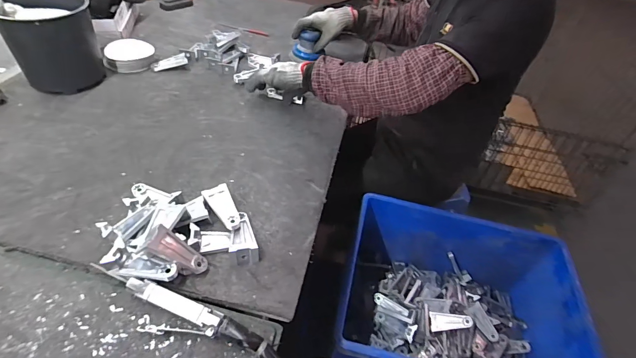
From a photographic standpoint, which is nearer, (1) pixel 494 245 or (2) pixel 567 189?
(1) pixel 494 245

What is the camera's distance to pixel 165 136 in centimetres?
74.2

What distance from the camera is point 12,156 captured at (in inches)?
25.98

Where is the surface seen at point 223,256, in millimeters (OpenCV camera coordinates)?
(-151, 123, 561)

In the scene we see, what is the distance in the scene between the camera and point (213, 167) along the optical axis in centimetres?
70.0

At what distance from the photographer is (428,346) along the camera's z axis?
0.816 meters

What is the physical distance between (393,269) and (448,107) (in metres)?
0.511

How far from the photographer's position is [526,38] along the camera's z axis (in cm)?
71.1

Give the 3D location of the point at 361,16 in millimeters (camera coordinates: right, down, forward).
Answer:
(127, -470, 1022)

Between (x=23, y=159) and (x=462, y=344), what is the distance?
0.989 metres

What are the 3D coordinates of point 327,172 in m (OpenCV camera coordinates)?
(0.019, -0.014, 0.724)

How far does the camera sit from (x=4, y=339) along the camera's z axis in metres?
0.449

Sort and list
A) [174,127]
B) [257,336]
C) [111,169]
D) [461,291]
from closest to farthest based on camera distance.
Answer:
[257,336]
[111,169]
[174,127]
[461,291]

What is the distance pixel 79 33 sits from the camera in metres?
0.770

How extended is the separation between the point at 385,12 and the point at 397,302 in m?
0.815

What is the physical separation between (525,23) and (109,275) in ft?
2.825

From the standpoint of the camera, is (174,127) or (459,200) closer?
(174,127)

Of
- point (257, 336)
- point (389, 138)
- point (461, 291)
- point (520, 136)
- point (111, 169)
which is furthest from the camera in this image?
point (520, 136)

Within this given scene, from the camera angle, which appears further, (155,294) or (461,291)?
(461,291)

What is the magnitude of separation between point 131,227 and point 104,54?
57.7 centimetres

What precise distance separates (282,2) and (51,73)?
90.9 cm

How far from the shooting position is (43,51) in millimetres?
737

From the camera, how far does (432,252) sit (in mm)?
1033
